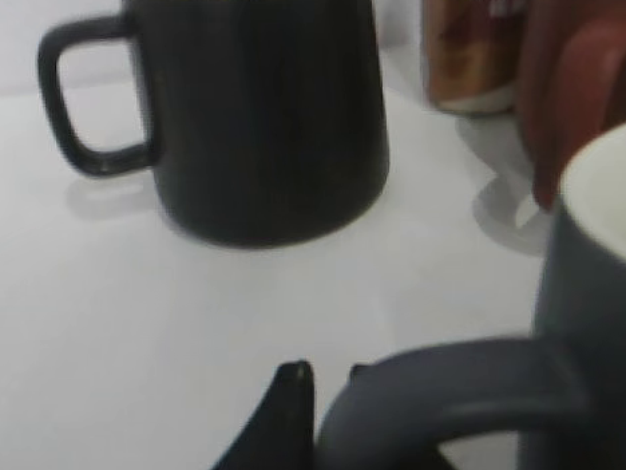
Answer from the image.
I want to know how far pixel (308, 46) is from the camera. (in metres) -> 0.195 m
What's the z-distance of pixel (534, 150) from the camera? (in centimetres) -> 23.0 cm
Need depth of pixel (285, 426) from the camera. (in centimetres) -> 9.3 cm
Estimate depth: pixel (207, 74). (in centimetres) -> 19.6 cm
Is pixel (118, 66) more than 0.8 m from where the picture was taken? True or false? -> False
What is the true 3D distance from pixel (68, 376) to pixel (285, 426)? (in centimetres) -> 11.1 cm
